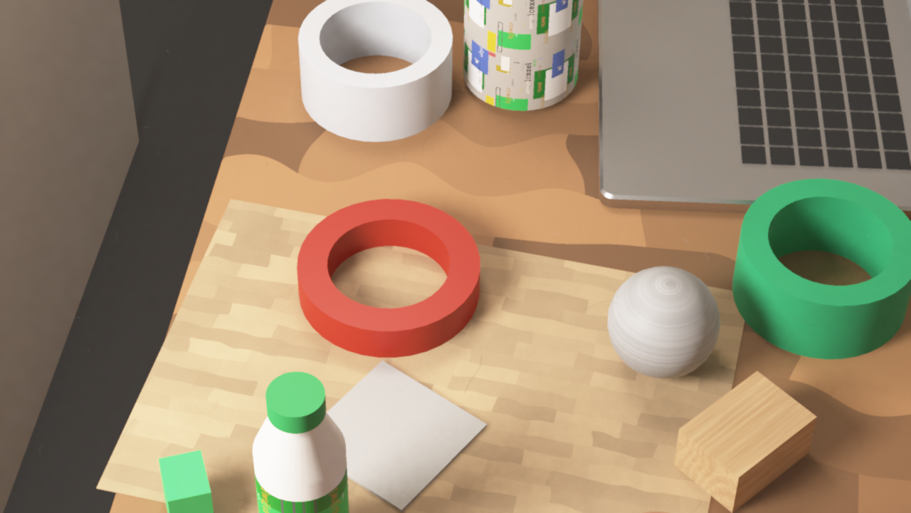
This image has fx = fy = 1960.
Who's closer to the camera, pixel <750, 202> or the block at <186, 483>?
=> The block at <186, 483>
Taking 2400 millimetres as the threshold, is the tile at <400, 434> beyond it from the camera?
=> No
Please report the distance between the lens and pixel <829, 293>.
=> 1165 millimetres
